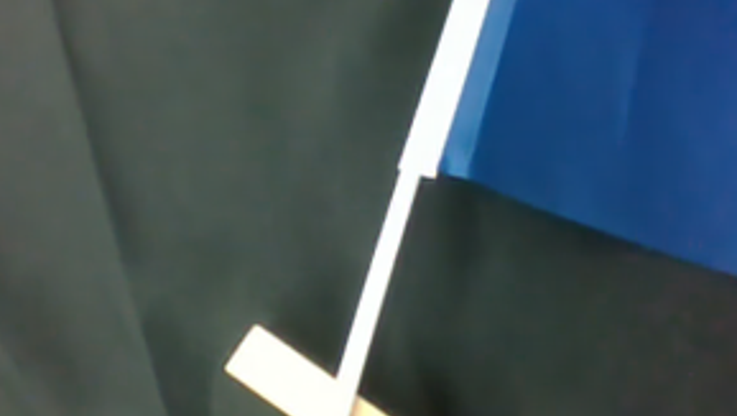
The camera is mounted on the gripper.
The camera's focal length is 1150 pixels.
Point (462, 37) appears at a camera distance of 33.6 centimeters.
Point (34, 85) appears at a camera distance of 34.1 centimeters.
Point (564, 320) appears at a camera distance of 33.5 centimeters.
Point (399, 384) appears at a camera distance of 33.1 centimeters.
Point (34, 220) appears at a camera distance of 33.5 centimeters.
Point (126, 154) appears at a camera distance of 33.9 centimeters.
